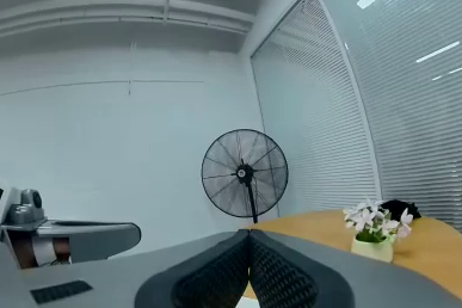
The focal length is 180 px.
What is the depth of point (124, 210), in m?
1.456
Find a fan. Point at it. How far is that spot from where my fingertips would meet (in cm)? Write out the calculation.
Where the fingertips would meet: at (236, 224), depth ≈ 10.7 cm
Fan: at (244, 170), depth ≈ 159.1 cm
Ahead = object depth - fingertip depth = 159.1 - 10.7 = 148.4 cm
Right of the fingertips ≈ -2.7 cm
Down from the fingertips ≈ 21.6 cm
Total distance = √(ahead² + right² + down²) = √(148.4² + (-2.7)² + 21.6²) = 150.0 cm
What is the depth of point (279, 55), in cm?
163.8
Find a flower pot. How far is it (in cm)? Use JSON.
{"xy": [382, 252], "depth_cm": 37.4}
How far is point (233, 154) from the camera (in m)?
1.658
